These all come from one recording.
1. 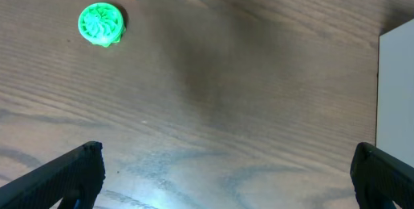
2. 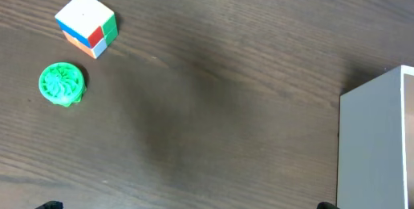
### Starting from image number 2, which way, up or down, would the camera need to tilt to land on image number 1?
down

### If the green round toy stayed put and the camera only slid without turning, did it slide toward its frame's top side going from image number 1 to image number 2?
yes

